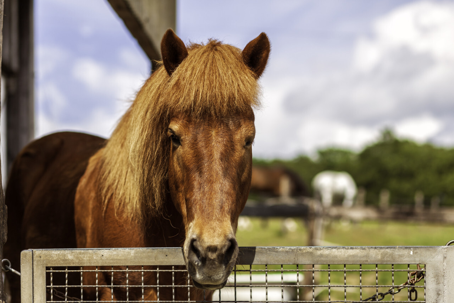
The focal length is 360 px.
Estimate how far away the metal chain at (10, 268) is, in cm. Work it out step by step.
Edges: (1, 268), (20, 273)
Real size ≈ 8.5 cm
Size in pixels = √((20 - 1)² + (273 - 268)²) = 20 px
Depth = focal length × real size / size in pixels = 360 × 8.5 / 20 = 153.0 cm
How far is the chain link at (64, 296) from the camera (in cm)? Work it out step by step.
Edges: (46, 288), (79, 301)
Real size ≈ 15.6 cm
Size in pixels = √((79 - 46)² + (301 - 288)²) = 35 px
Depth = focal length × real size / size in pixels = 360 × 15.6 / 35 = 160.5 cm
